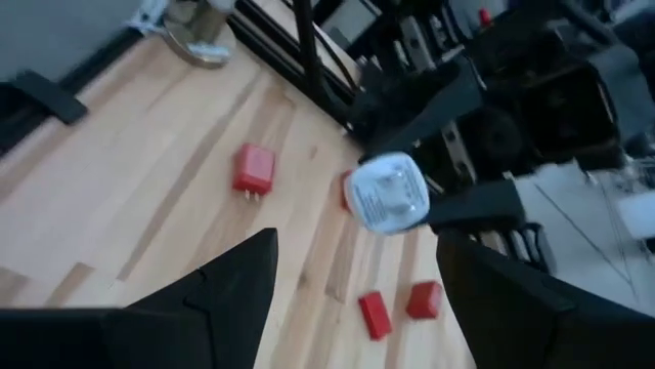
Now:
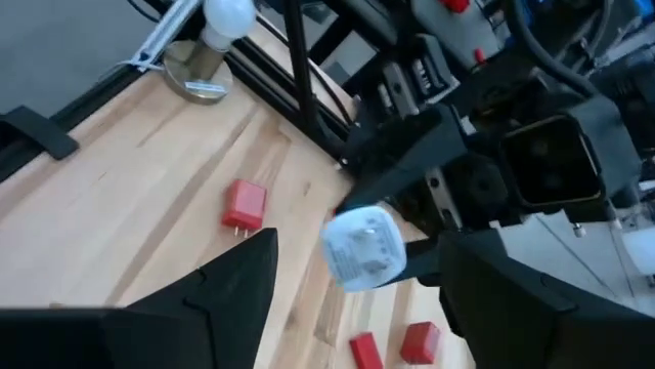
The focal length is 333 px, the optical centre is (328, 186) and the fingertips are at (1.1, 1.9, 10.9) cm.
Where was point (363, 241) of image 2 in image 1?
[390, 185]
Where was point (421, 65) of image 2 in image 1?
[436, 18]
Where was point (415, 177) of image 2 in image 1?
[432, 131]
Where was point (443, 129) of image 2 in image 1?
[461, 82]
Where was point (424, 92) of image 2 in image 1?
[440, 46]
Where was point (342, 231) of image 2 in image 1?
[370, 176]
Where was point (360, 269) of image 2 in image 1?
[386, 212]
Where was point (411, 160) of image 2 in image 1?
[431, 112]
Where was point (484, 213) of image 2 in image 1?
[498, 165]
